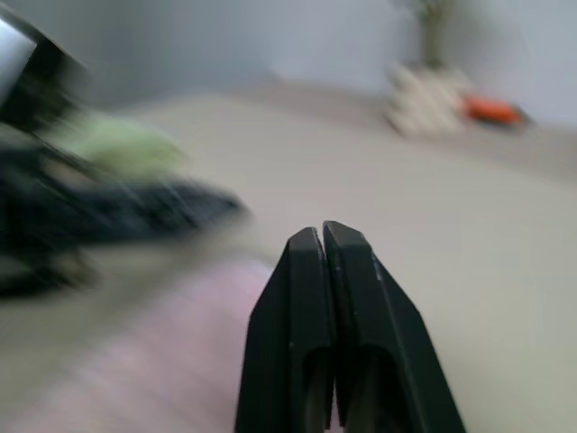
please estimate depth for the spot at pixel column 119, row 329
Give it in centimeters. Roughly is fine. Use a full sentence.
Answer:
The estimated depth of the spot at pixel column 119, row 329 from the camera is 21 centimeters.
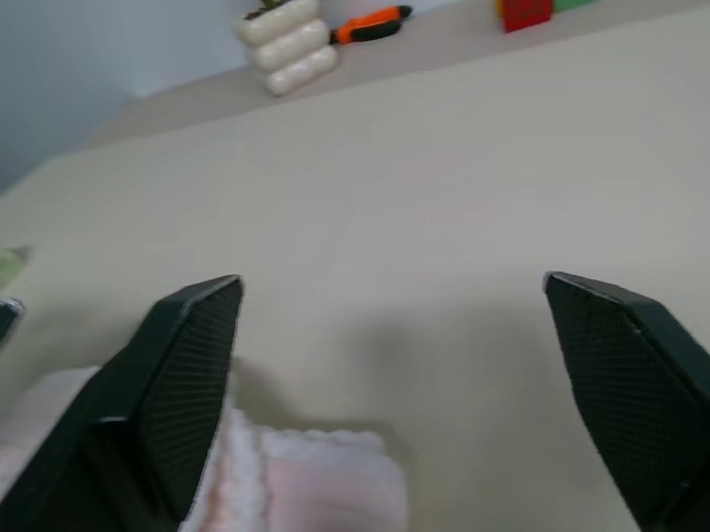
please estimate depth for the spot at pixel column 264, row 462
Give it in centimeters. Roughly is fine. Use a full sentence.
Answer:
The estimated depth of the spot at pixel column 264, row 462 from the camera is 15 centimeters.
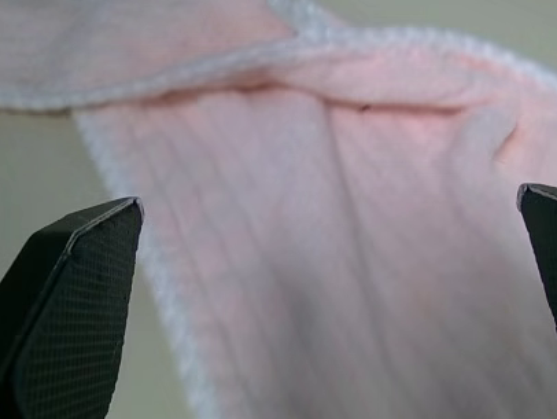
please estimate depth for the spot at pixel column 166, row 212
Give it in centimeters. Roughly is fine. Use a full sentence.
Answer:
The estimated depth of the spot at pixel column 166, row 212 from the camera is 22 centimeters.
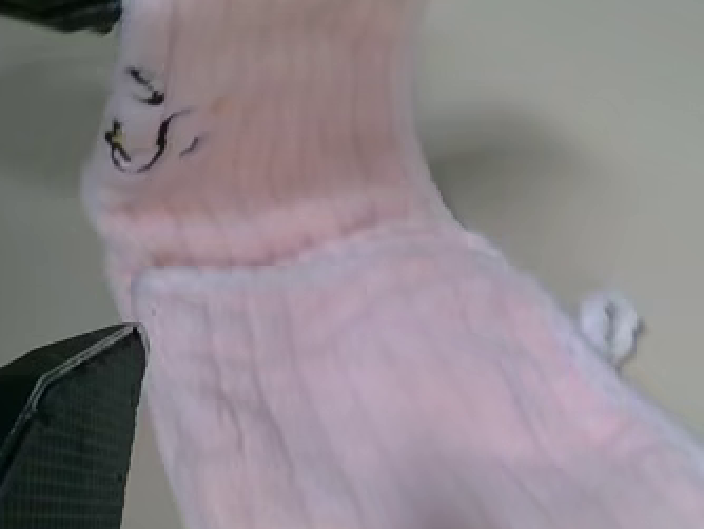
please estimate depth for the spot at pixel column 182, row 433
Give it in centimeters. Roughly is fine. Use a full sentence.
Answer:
The estimated depth of the spot at pixel column 182, row 433 from the camera is 24 centimeters.
